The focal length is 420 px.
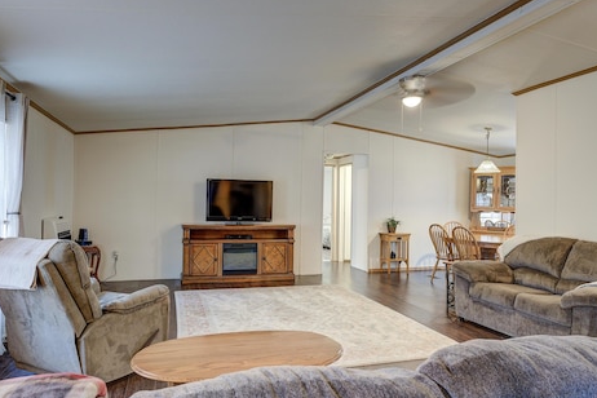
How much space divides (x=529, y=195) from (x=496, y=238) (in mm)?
2684

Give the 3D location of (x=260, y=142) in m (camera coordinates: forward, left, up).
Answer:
(6.92, 0.63, 0.93)

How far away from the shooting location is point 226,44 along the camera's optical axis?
3.18 meters

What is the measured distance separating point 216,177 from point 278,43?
372 centimetres

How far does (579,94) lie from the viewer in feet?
13.7

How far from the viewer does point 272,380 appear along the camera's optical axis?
697mm

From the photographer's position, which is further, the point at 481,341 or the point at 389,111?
the point at 389,111

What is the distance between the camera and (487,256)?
280 inches

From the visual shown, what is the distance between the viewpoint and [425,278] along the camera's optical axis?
6952mm

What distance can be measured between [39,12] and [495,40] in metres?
3.05

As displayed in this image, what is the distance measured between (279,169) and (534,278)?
413cm

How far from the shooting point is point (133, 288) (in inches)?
223

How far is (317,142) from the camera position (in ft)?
23.8

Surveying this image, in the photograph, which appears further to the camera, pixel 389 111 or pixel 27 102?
pixel 389 111

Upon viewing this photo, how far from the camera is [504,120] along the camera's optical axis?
6082mm

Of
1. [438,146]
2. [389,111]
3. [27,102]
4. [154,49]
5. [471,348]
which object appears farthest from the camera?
[438,146]

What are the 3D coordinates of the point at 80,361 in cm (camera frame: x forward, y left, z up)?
(251, 133, -99)

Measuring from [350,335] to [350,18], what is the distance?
265 centimetres

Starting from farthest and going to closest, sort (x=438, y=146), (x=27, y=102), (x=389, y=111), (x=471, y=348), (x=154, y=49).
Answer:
(x=438, y=146), (x=389, y=111), (x=27, y=102), (x=154, y=49), (x=471, y=348)

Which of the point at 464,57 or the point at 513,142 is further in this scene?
the point at 513,142

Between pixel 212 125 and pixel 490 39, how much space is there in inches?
177

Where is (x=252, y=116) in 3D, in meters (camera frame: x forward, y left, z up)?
(6.41, 0.70, 1.25)

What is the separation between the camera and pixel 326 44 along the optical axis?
3403mm
